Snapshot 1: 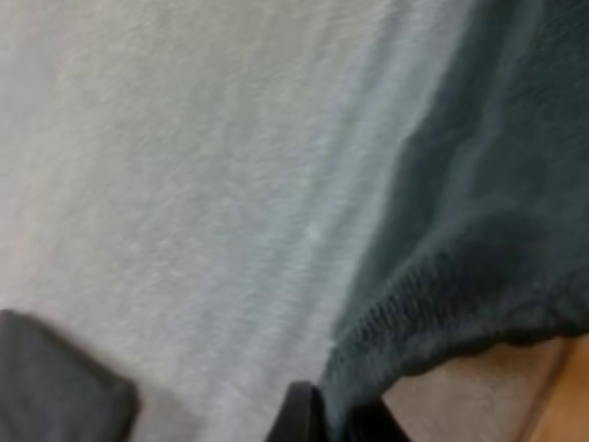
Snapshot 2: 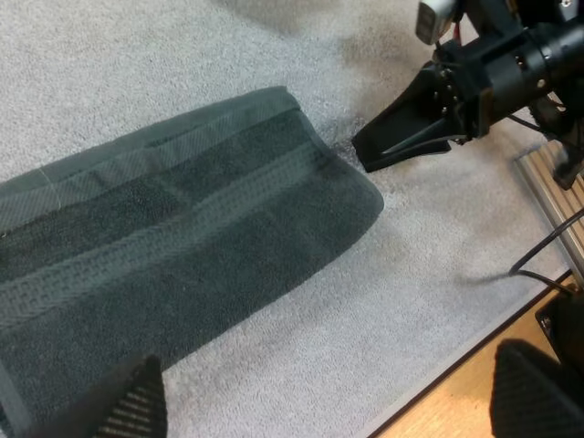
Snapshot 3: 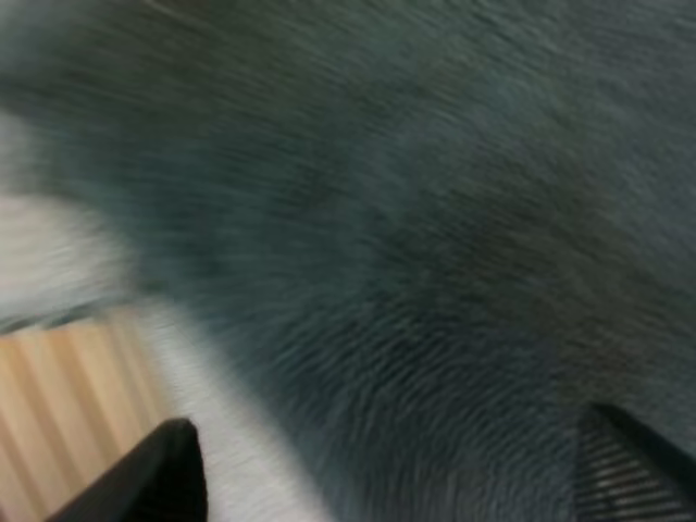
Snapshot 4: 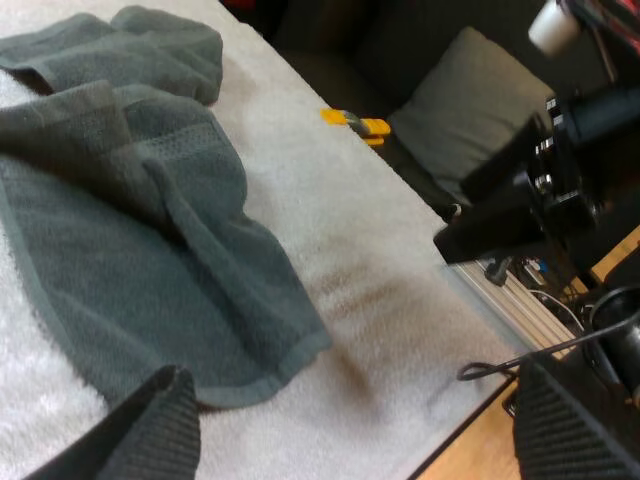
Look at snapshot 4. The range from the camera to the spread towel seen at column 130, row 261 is 16.4 in.
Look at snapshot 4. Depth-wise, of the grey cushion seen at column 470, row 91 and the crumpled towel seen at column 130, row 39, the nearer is the crumpled towel.
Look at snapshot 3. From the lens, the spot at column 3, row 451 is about 10.4 in away.
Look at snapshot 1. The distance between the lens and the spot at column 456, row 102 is 11.3 in.
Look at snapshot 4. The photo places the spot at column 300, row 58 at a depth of 55.4 in.
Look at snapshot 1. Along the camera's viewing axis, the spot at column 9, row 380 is 16.5 in out.
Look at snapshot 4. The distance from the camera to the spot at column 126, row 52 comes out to 21.8 in.
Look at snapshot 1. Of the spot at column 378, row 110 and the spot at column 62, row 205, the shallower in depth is the spot at column 378, row 110.
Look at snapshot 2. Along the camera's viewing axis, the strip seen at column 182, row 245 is 13.4 in out.
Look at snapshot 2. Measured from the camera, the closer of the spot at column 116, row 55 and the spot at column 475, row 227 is the spot at column 116, row 55.
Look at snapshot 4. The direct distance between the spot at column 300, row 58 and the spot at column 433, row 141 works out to 14.6 in.
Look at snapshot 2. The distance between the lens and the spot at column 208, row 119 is 15.2 in.
